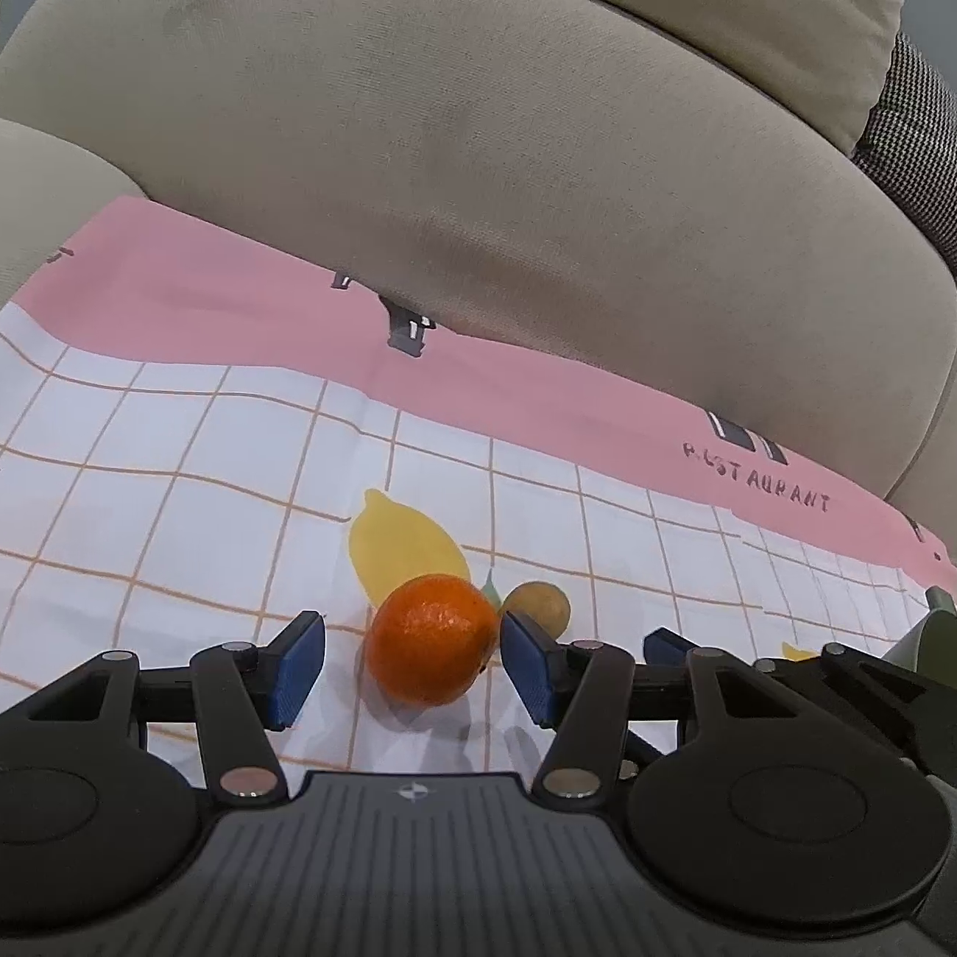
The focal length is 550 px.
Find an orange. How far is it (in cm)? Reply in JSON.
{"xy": [436, 629], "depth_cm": 15.8}
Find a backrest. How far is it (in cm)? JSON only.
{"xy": [550, 174], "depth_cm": 31.2}
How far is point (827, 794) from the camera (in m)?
0.046
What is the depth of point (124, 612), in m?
0.169
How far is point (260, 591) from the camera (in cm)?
18.8
